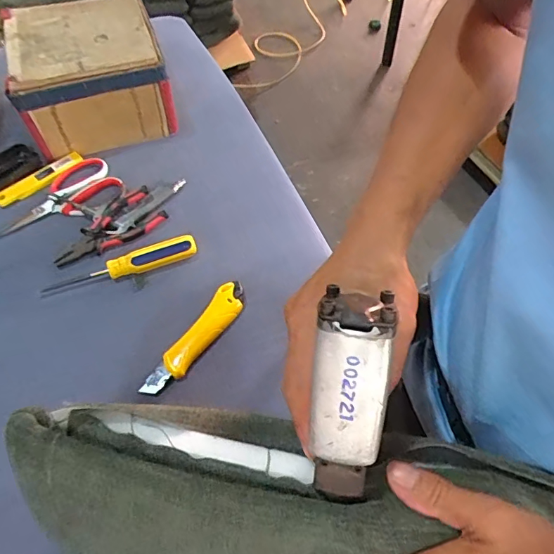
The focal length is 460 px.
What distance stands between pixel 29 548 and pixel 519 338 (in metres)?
0.461

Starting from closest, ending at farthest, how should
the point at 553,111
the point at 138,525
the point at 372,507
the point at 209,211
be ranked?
the point at 553,111, the point at 372,507, the point at 138,525, the point at 209,211

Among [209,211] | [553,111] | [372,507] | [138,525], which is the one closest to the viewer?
[553,111]

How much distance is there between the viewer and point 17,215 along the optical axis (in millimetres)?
664

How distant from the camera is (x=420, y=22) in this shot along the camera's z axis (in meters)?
2.263

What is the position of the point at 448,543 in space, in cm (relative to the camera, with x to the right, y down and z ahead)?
(9.9, 15.4, 27.0)

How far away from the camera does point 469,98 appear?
0.326 m

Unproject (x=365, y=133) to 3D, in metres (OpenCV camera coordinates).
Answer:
(0.360, -0.584, 1.887)

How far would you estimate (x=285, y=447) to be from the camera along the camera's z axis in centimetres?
31.7

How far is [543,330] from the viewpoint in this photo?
10.67 inches

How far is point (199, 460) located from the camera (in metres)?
0.302

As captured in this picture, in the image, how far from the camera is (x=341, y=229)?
5.525 feet

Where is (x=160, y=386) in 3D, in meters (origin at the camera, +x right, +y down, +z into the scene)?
(-0.129, 0.121, 0.516)

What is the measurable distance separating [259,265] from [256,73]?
1.707 meters

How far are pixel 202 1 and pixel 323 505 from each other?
2.012 metres

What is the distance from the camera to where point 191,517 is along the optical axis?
0.971ft

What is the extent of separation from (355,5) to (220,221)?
214.1cm

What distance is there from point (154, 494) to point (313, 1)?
2447mm

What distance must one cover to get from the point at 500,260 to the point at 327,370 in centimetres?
14.0

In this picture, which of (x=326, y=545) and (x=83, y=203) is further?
(x=83, y=203)

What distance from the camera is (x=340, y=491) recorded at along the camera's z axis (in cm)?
28.3

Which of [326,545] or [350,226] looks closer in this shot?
[326,545]

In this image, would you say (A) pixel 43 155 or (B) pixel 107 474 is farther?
(A) pixel 43 155
